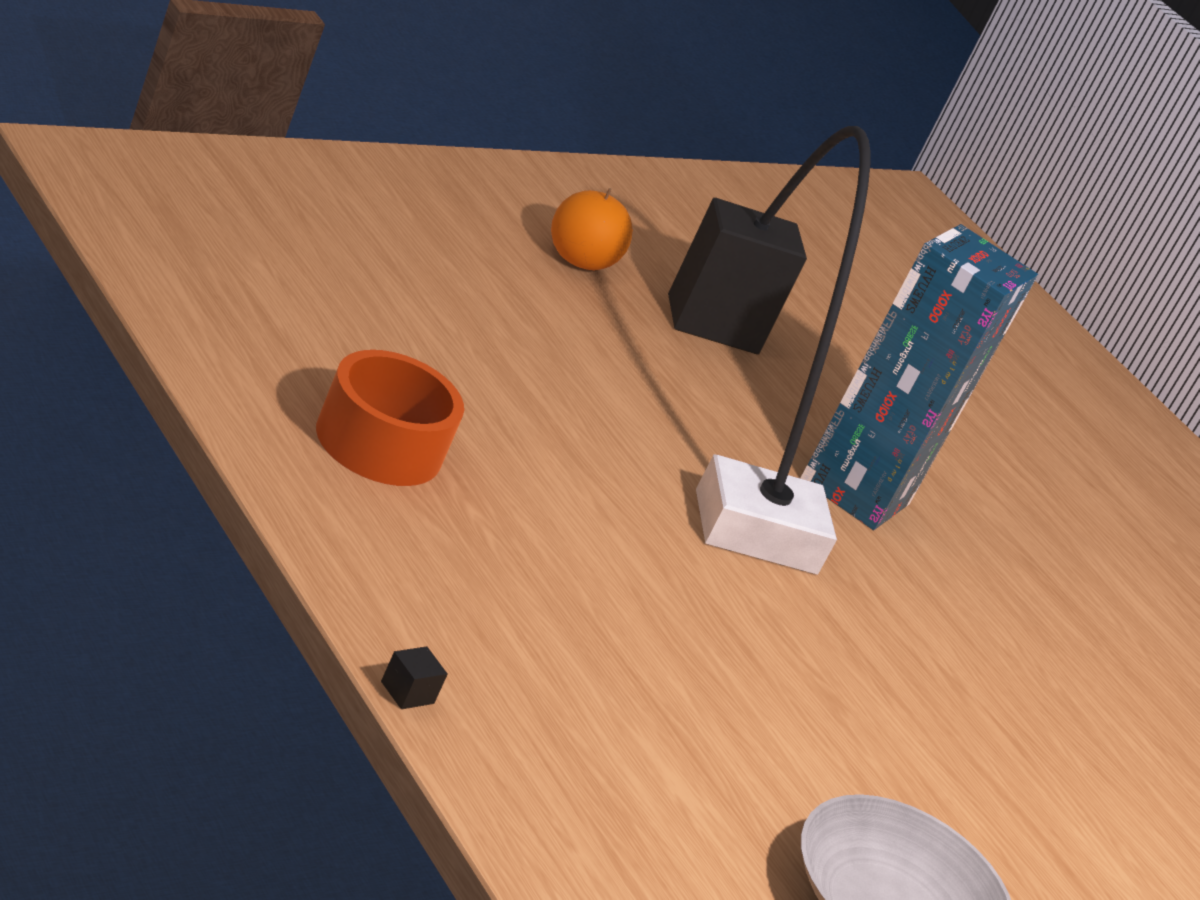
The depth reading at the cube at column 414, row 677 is 1.44 meters.
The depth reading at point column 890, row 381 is 1.79 meters.
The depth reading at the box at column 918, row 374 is 1.78 meters.
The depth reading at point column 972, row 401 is 2.08 meters.
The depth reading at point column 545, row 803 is 1.44 meters.
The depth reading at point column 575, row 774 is 1.47 meters.
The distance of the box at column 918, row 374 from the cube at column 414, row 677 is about 0.52 meters.
